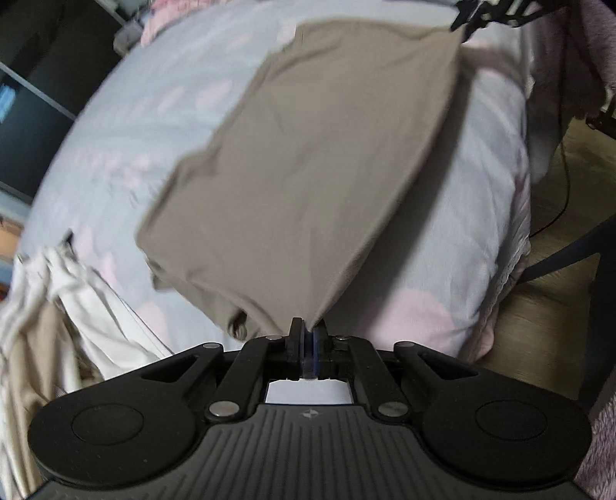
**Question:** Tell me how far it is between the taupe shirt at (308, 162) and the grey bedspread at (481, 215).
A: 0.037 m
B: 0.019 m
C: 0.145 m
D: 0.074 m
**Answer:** C

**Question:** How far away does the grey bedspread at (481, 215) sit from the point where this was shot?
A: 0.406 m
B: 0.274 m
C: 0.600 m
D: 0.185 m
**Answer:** D

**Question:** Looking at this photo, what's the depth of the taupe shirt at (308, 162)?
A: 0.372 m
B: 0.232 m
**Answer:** B

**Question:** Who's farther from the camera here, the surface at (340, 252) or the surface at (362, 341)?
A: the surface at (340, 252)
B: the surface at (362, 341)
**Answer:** A

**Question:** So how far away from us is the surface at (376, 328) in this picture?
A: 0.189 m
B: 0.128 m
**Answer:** A

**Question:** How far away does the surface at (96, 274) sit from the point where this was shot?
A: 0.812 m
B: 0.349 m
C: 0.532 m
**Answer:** B

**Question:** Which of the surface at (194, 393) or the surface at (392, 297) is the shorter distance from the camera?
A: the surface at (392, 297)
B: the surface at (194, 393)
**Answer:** B

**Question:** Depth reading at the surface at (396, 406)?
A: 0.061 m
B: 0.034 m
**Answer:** A

